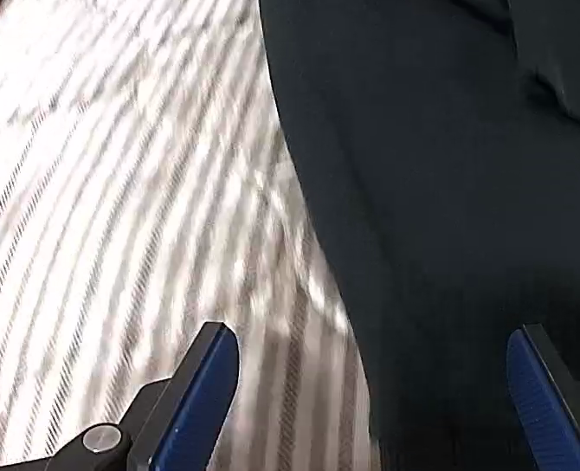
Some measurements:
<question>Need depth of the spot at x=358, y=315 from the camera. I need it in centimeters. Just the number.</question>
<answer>15.0</answer>
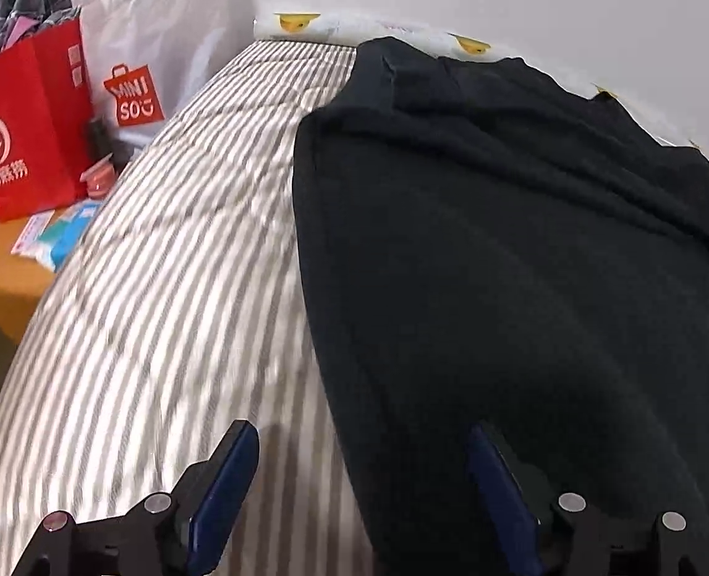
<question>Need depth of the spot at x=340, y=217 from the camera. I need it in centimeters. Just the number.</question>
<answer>19.8</answer>
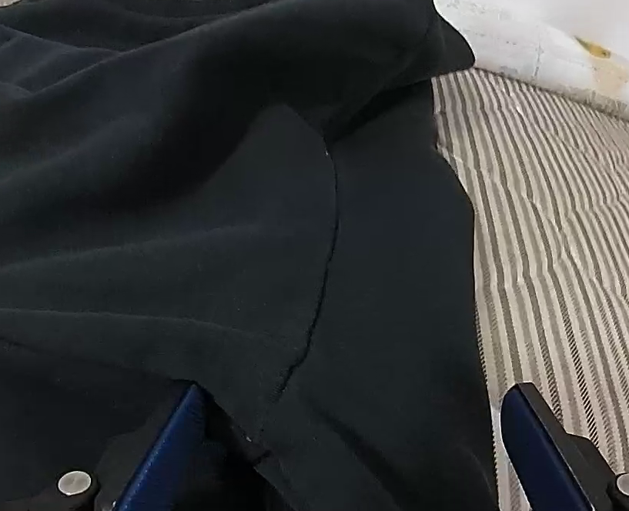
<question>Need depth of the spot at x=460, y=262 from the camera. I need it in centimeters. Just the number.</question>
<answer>17.9</answer>
